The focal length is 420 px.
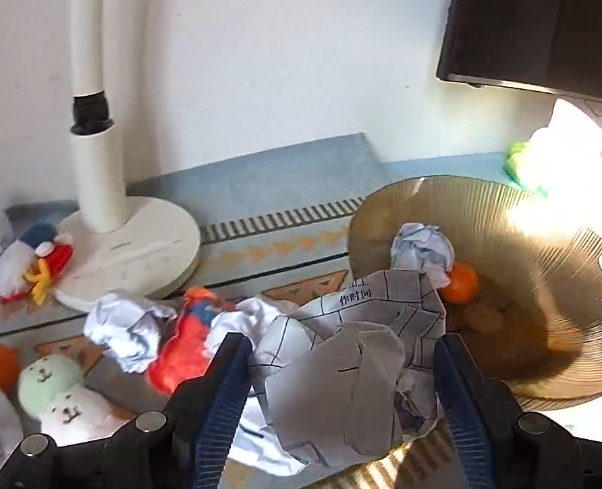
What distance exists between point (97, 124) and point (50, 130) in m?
0.094

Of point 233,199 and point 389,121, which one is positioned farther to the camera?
point 389,121

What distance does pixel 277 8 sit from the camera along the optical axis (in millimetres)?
389

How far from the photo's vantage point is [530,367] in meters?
0.299

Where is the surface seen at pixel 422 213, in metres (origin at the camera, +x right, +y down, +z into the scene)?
(0.116, -0.030, 0.386)

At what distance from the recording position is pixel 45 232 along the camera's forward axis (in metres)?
0.315

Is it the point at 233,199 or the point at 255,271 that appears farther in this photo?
the point at 233,199

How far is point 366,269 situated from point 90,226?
260 millimetres

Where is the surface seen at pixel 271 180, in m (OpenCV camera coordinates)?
(-0.035, -0.075, 0.482)

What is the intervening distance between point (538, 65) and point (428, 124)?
18.8 centimetres

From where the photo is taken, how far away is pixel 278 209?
45.6cm

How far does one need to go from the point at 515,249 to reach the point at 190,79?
386mm

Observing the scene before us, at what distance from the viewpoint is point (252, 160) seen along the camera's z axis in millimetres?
486

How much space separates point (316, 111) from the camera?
48.9 cm

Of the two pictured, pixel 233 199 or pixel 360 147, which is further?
pixel 360 147

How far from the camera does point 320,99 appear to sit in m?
0.482

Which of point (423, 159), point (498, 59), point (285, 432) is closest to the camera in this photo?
point (285, 432)

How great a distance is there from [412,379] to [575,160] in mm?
574

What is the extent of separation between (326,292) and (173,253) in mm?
139

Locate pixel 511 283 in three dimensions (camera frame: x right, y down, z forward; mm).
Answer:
(212, 41, 380)

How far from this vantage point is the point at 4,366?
0.746 ft

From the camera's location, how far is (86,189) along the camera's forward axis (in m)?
0.339

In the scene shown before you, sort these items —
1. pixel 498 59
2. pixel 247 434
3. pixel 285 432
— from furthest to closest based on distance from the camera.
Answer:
pixel 498 59 → pixel 247 434 → pixel 285 432
